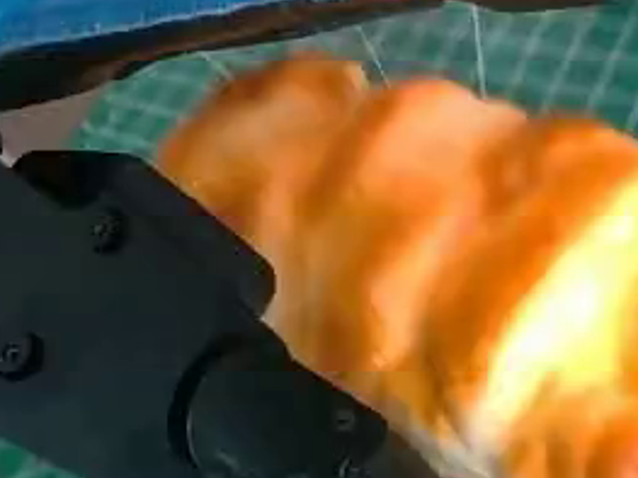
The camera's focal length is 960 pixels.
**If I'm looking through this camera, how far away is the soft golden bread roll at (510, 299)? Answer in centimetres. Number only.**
13

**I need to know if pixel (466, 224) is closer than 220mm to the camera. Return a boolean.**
True

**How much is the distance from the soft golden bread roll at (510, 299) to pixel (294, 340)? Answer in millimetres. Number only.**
38

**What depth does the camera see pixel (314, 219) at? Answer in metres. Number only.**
0.15

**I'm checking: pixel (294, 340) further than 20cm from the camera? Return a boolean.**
False

